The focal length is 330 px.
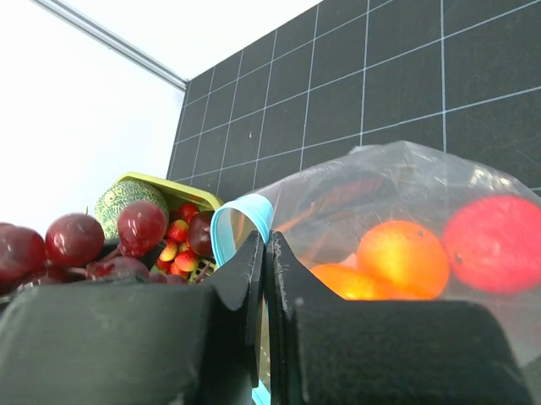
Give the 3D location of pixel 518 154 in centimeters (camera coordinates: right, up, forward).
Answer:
(24.8, 4.7, 32.8)

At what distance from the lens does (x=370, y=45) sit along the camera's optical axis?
49.9cm

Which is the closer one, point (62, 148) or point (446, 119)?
point (446, 119)

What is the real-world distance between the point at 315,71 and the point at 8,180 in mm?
620

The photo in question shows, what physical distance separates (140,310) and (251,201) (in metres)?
0.106

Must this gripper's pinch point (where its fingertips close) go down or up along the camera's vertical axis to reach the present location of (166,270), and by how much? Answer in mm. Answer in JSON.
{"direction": "down", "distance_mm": 102}

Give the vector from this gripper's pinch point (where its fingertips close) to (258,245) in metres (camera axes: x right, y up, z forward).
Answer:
(-0.002, 0.002, -0.028)

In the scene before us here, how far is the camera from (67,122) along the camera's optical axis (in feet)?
2.361

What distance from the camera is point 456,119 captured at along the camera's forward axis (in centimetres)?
38.1

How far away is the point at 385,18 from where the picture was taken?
49.5 cm

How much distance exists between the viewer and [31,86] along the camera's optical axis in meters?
0.677

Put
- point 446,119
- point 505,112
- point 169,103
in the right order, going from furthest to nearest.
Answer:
point 169,103, point 446,119, point 505,112

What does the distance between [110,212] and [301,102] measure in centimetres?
35.7

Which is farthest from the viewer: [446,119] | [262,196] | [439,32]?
[439,32]

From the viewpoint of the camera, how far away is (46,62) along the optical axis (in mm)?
700

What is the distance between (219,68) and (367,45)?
413 millimetres

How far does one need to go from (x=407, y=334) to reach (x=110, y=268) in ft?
0.398

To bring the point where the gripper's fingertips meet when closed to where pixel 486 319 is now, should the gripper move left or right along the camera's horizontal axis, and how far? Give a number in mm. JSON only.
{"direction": "right", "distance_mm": 24}

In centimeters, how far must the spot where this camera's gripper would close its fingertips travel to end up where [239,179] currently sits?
48.2

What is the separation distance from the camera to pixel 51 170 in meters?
0.691

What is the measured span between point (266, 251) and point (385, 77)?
42.5 cm

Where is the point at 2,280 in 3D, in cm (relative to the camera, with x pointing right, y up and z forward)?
(-9.2, -2.7, 11.2)

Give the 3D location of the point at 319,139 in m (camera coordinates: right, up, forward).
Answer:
(0.074, 0.097, 0.516)

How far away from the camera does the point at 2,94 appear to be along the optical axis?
0.642m

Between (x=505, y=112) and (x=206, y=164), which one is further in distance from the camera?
(x=206, y=164)

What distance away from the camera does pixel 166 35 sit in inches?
30.59
